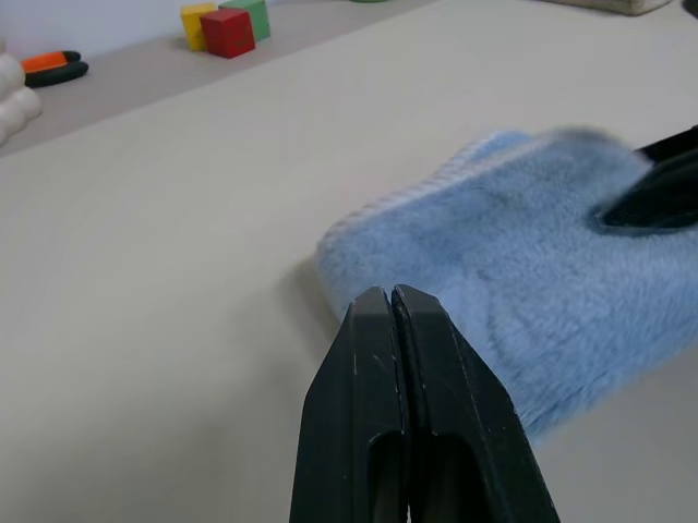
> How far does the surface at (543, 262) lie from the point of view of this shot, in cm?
15.6 cm
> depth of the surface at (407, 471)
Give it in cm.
6.1 cm
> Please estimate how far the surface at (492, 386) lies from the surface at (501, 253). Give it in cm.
10.5 cm
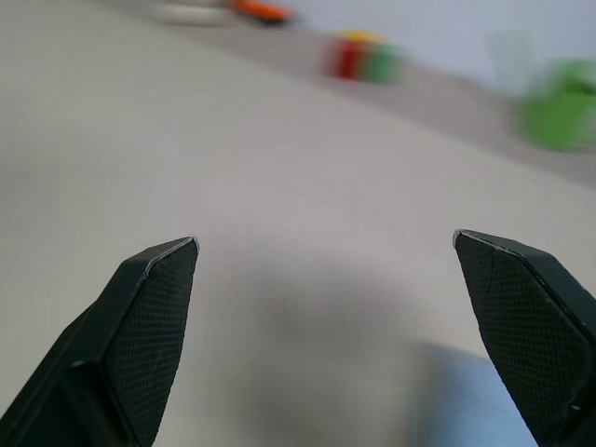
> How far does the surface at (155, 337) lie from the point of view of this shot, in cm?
7.2 cm
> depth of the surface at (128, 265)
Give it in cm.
7.4 cm
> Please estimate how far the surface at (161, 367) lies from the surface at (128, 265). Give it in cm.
2.2 cm
